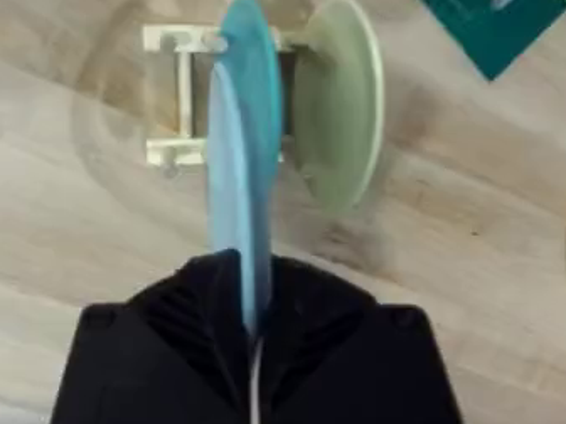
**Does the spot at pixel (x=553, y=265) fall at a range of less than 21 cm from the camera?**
No.

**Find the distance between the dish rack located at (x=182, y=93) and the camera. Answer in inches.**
Around 14.7 in.

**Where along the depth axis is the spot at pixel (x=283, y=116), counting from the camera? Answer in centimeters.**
Around 39.4 cm.

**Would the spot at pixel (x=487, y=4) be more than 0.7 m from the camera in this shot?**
No.

